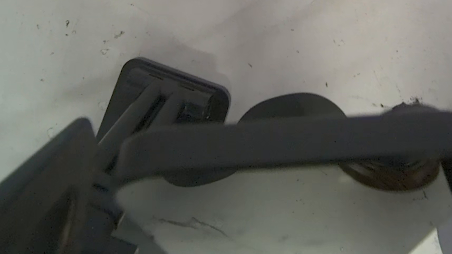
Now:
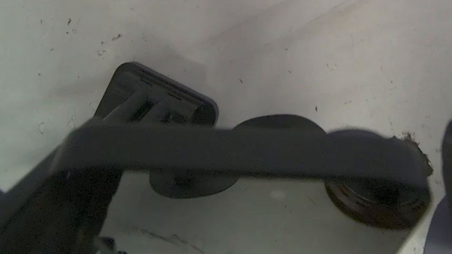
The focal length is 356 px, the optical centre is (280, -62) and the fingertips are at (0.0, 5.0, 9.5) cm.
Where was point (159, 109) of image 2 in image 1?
[173, 102]
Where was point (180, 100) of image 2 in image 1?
[192, 90]
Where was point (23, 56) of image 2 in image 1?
[22, 62]
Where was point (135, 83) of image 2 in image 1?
[146, 79]
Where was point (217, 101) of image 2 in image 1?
[228, 88]
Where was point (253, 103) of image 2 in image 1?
[264, 85]
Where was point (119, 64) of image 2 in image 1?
[126, 61]
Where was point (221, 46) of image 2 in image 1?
[227, 32]
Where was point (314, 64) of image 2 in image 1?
[321, 41]
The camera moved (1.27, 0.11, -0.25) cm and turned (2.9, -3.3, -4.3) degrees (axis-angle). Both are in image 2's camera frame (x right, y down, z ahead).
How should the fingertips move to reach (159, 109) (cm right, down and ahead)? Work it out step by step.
In image 1: (173, 102)
Lens distortion: small
With the camera's turn undone = (173, 102) rotated by (-2.9, 3.3, 4.3) degrees = (180, 114)
Shift in x = 180 − 159 = 21 px
Pixels from centre = 180 − 280 = -100 px
Depth = (focal length × move right − pixels from centre × move ahead) ÷ shift = (356 × 1.27 − (-100) × (-0.25)) ÷ 21 = (452.12 − 25) ÷ 21 = 427.12 ÷ 21 = 20.3 cm
Right of the camera ≈ -6.9 cm
Down from the camera ≈ 9.2 cm
From the fingertips = (right, down, depth) − fingertips = (-6.9, 9.2, 20.3) − (0.0, 5.0, 9.5) = (-6.9, 4.2, 10.8) cm
Between the fingers? no
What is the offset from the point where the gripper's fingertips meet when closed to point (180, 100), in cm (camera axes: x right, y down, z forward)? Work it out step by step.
In image 1: (192, 90)
Lens distortion: small
With the camera's turn undone = (192, 90) rotated by (-2.9, 3.3, 4.3) degrees = (200, 103)
Shift in x = 200 − 180 = 20 px
Pixels from centre = 200 − 280 = -80 px
Depth = (focal length × move right − pixels from centre × move ahead) ÷ shift = (356 × 1.27 − (-80) × (-0.25)) ÷ 20 = (452.12 − 20) ÷ 20 = 432.12 ÷ 20 = 21.6 cm
Right of the camera ≈ -6.1 cm
Down from the camera ≈ 9.2 cm
From the fingertips = (right, down, depth) − fingertips = (-6.1, 9.2, 21.6) − (0.0, 5.0, 9.5) = (-6.1, 4.2, 12.1) cm
Between the fingers? no
